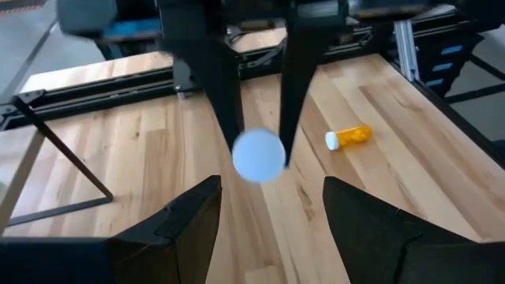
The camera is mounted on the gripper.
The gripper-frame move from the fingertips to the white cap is 0.3 inches to the left, 0.4 inches up and 0.5 inches forward.
